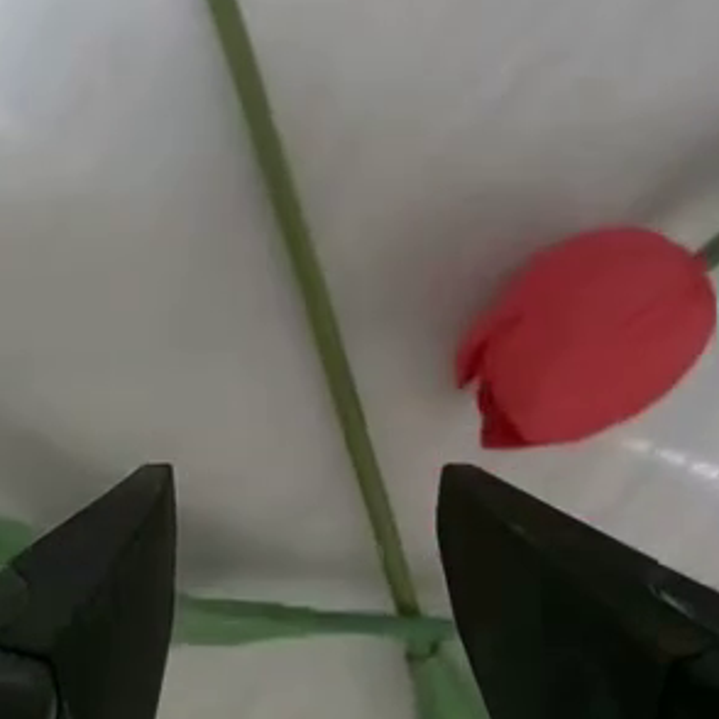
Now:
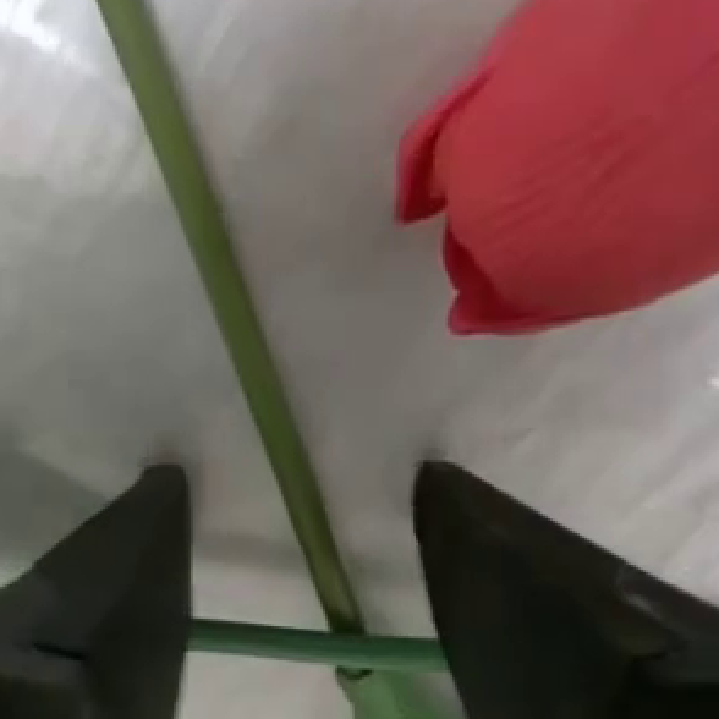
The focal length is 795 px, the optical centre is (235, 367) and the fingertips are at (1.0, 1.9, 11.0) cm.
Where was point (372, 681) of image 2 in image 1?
[436, 657]
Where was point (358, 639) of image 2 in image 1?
[419, 620]
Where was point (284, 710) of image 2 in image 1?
[360, 678]
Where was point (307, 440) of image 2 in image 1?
[384, 491]
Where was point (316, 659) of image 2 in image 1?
[390, 637]
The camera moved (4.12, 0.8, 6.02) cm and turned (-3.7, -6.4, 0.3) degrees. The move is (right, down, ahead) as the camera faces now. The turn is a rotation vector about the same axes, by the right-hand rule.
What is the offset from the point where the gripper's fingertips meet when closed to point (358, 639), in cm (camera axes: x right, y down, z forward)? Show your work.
In image 1: (419, 620)
Lens distortion: small
With the camera's turn undone = (419, 620) rotated by (3.7, 6.4, -0.3) degrees = (512, 571)
Disparity in x = 512 - 358 = 154 px
Pixels from centre = 512 - 235 = 277 px
Depth = (focal length * move right - pixels from centre * move ahead) / disparity = (795 * 4.12 - 277 * 6.02) / 154 = (3275.4 - 1667.54) / 154 = 1607.86 / 154 = 10.4 cm
Right of the camera = (x - centre x) * depth / focal length = (358 - 235) * 10.4 / 795 = 1.6 cm
Down from the camera = (y - centre y) * depth / focal length = (639 - 367) * 10.4 / 795 = 3.6 cm
From the fingertips = (right, down, depth) - fingertips = (1.6, 3.6, 10.4) - (1.0, 1.9, 11.0) = (0.6, 1.7, -0.6) cm
If I closed now, would that point be between the fingertips? maybe
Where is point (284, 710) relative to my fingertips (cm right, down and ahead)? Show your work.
In image 1: (360, 678)
Lens distortion: small
With the camera's turn undone = (360, 678) rotated by (3.7, 6.4, -0.3) degrees = (451, 626)
Disparity in x = 451 - 284 = 167 px
Pixels from centre = 451 - 235 = 216 px
Depth = (focal length * move right - pixels from centre * move ahead) / disparity = (795 * 4.12 - 216 * 6.02) / 167 = (3275.4 - 1300.32) / 167 = 1975.08 / 167 = 11.8 cm
Right of the camera = (x - centre x) * depth / focal length = (284 - 235) * 11.8 / 795 = 0.7 cm
Down from the camera = (y - centre y) * depth / focal length = (710 - 367) * 11.8 / 795 = 5.1 cm
From the fingertips = (right, down, depth) - fingertips = (0.7, 5.1, 11.8) - (1.0, 1.9, 11.0) = (-0.3, 3.2, 0.8) cm
If I closed now, would that point be between the fingertips? no
